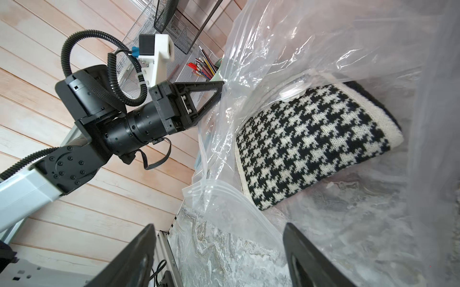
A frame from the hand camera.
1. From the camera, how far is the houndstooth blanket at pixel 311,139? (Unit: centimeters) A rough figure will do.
I'd say 22 centimeters.
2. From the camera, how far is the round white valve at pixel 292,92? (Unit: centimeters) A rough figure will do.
I'd say 26 centimeters.
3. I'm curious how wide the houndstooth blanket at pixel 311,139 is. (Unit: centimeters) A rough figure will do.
The houndstooth blanket at pixel 311,139: about 12 centimeters.
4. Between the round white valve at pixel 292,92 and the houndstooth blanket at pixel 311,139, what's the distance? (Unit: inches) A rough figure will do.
They're about 3 inches apart.
